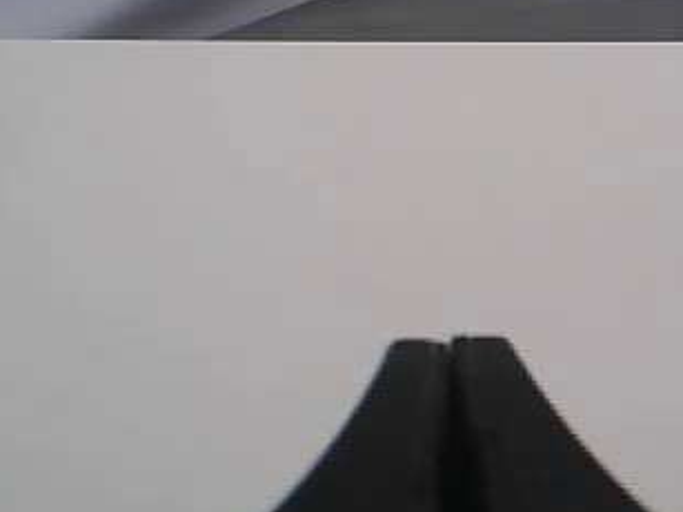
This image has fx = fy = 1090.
Question: So which is further, the spot at pixel (194, 32) or the spot at pixel (385, 219)?
Answer: The spot at pixel (194, 32).

Question: So which is further, the spot at pixel (641, 274) or the spot at pixel (94, 154)?
Answer: The spot at pixel (94, 154).

Question: So which is further, the spot at pixel (294, 432) or the spot at pixel (446, 134)?
Answer: The spot at pixel (446, 134).

Question: Give me the depth of the spot at pixel (668, 259).
Answer: 0.469 meters.

Question: Estimate the true distance between the spot at pixel (641, 274) and the spot at pixel (294, 432).
Answer: 0.165 meters.

